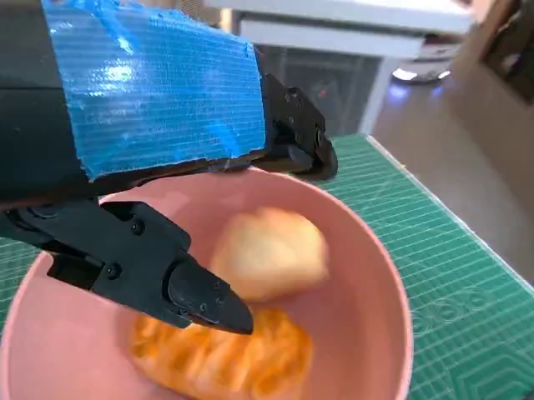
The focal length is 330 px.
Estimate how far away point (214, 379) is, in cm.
17.5
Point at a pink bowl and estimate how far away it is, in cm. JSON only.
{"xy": [65, 335], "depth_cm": 17.2}
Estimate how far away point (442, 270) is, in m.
0.31
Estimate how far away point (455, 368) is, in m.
0.24
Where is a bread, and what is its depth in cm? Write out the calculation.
Position in the image: (203, 362)
Opposite edges: (132, 354), (311, 354)
Size in pixels = 311 - 132 = 179 px
Actual size ~ 10.4 cm
Depth = focal length * actual size / size in pixels = 330 * 10.4 / 179 = 19.2 cm
